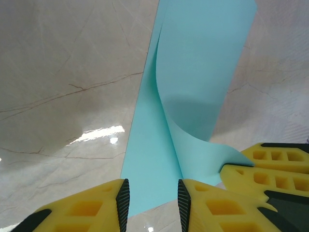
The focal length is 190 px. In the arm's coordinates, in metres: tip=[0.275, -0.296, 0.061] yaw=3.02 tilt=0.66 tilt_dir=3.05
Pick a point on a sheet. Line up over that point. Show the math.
Sheet: pixel (193, 72)
Spot straight below the gripper: (112, 149)
Gap right in the image ≈ 0.070 m
Gap up in the image ≈ 0.041 m
Image right, in the arm's axes = (cos(yaw), sin(yaw)) = (cos(3.02), sin(3.02)) = (-0.993, 0.121)
Image up, in the arm's axes = (-sin(yaw), cos(yaw)) = (-0.121, -0.993)
Move = gap right × image right + gap up × image up = 0.070 × (-0.993, 0.121) + 0.041 × (-0.121, -0.993) = (-0.074, -0.032) m
Target = tip + move = (0.275, -0.296) + (-0.074, -0.032) = (0.201, -0.328) m
Length of the move = √((-0.074)² + (-0.032)²) = 0.081 m
Lined up to begin with (within 0.02 m)? 0.081 ≥ 0.02, so no
